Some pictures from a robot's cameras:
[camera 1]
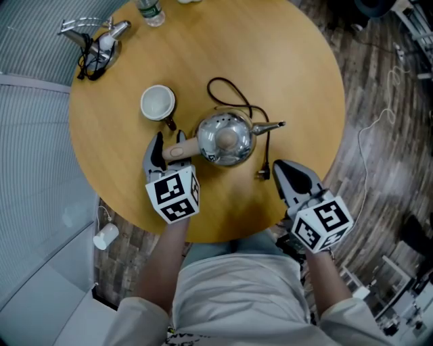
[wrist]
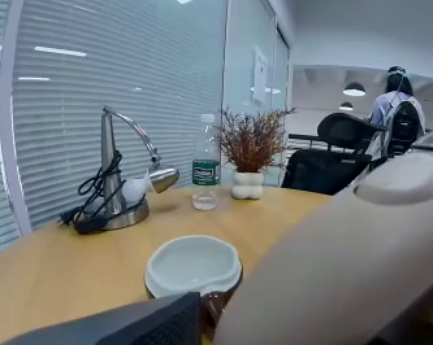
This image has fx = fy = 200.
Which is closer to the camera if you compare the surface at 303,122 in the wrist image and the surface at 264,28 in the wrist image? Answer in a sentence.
The surface at 264,28 in the wrist image is nearer.
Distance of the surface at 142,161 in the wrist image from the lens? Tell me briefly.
Somewhere near 77.9 cm.
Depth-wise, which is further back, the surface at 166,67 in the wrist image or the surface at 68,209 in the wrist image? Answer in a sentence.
I think the surface at 166,67 in the wrist image.
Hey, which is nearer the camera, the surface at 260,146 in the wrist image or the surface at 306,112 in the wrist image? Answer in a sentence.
The surface at 260,146 in the wrist image is in front.
